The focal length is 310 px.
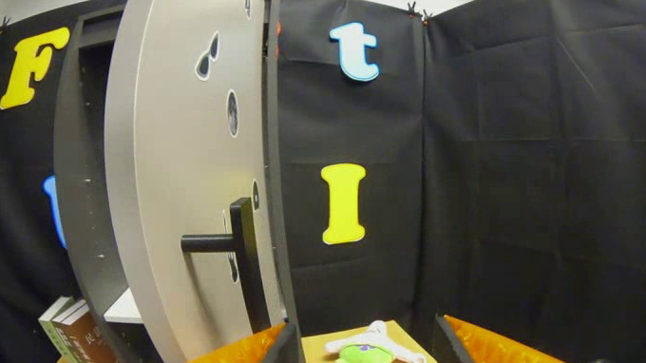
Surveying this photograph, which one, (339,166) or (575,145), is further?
(339,166)

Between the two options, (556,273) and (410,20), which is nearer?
(556,273)

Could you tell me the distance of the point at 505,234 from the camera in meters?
0.888

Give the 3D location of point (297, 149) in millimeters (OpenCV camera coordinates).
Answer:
(-89, -126, 1073)

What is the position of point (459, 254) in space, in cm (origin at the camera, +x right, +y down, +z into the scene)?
(52.8, 32.6, 110.3)

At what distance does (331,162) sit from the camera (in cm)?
112.3

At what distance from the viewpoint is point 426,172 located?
125.9 centimetres

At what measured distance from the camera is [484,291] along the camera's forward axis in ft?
3.182

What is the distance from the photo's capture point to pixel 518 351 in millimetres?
86

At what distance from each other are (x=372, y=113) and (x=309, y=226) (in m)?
0.548

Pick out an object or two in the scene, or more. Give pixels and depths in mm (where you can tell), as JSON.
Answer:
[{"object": "white shelf", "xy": [126, 309], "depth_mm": 447}, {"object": "dark cabinet", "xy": [83, 161]}, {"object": "black handle", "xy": [234, 246]}, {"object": "white cabinet door", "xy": [177, 151]}]

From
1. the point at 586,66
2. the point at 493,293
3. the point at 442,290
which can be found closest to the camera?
the point at 586,66

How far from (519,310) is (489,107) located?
80.9 centimetres

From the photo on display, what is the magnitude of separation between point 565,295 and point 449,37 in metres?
1.192

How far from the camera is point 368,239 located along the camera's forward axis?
1205 mm

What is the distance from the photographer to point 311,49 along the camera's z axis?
1057mm

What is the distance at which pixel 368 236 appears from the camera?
1.204 metres

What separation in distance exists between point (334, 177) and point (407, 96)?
504mm
